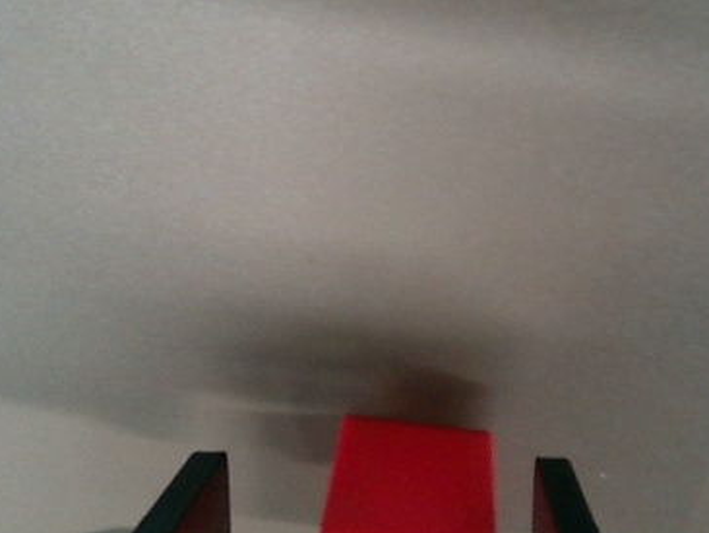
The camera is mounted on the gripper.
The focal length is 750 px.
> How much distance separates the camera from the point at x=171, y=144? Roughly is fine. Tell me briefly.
About 0.14 m.
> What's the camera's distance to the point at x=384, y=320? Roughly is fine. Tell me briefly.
Maybe 0.16 m.
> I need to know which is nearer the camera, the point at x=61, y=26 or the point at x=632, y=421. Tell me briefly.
Looks like the point at x=61, y=26.
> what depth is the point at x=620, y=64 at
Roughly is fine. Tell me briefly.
The point at x=620, y=64 sits about 0.12 m away.
